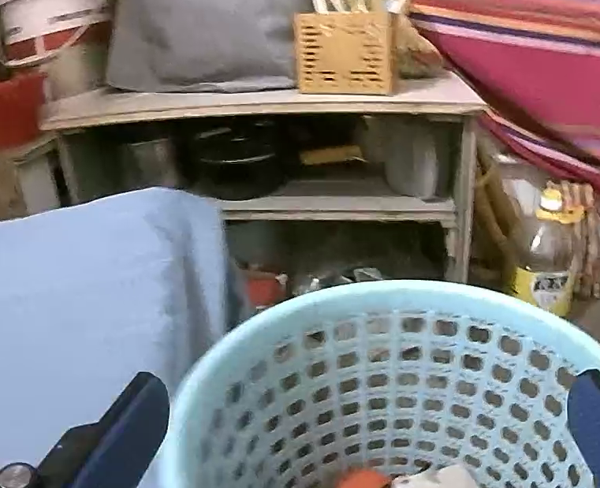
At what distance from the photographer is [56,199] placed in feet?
2.84

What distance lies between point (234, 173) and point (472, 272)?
67.2 cm

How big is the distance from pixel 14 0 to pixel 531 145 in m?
1.28

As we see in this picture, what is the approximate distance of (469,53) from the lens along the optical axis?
962mm

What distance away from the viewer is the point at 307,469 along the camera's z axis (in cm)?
35.5

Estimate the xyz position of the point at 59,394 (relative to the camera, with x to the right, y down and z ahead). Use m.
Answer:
(-0.158, 0.096, 0.278)

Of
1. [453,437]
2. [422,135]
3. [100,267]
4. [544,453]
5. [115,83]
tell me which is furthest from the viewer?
[115,83]

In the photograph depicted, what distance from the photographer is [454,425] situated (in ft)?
1.16

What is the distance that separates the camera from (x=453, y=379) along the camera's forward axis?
1.120ft

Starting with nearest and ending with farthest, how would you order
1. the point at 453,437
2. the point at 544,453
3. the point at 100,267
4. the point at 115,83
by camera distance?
the point at 544,453 < the point at 453,437 < the point at 100,267 < the point at 115,83

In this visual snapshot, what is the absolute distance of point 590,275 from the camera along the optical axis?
110.2cm

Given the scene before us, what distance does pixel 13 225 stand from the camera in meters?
0.53

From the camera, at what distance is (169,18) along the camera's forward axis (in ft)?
2.67

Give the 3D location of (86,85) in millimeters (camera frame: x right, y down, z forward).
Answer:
(-507, -362, 1019)

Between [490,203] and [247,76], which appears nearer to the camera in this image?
[247,76]

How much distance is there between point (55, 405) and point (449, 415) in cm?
28.7

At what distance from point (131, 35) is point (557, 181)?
108.2cm

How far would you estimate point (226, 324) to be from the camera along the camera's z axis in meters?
0.42

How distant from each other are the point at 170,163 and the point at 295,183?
0.26m

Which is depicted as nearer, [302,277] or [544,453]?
[544,453]

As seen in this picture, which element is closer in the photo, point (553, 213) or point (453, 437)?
point (453, 437)

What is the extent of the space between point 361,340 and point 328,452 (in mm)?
106

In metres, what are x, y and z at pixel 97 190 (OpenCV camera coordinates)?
(-0.421, -0.108, 0.943)
